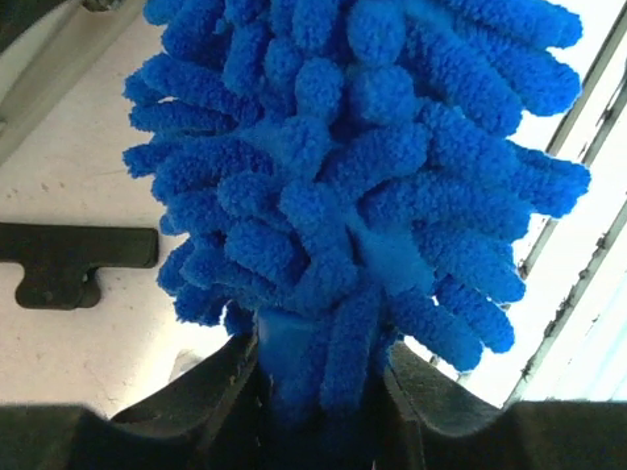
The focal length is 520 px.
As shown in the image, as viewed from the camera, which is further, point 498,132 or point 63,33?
point 63,33

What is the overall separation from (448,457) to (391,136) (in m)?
0.051

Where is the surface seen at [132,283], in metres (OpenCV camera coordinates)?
(-0.096, 0.026, 0.275)

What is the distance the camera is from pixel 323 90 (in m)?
0.083

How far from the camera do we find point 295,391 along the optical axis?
3.82 inches

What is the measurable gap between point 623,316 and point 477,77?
22.9 centimetres

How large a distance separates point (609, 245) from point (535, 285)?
0.041 metres

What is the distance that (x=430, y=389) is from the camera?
0.285 ft

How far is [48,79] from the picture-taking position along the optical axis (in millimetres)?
250

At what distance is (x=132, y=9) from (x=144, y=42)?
0.015 m

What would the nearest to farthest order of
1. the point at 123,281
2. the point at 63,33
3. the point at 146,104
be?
1. the point at 146,104
2. the point at 63,33
3. the point at 123,281

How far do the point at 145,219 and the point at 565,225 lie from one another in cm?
21.2

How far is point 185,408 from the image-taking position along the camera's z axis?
7.8 cm

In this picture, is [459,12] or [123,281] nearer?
[459,12]

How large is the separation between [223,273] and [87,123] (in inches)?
7.92

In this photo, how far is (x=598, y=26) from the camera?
0.240m

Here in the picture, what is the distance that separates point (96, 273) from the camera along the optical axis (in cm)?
27.5

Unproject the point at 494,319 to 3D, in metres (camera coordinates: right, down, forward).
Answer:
(0.035, 0.016, 0.099)

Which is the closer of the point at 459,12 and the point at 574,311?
the point at 459,12

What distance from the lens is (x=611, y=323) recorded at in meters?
0.259

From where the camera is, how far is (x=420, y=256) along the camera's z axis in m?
0.095

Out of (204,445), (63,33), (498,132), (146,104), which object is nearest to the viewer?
(204,445)

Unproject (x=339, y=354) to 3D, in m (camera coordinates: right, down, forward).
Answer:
(0.005, 0.022, 0.093)
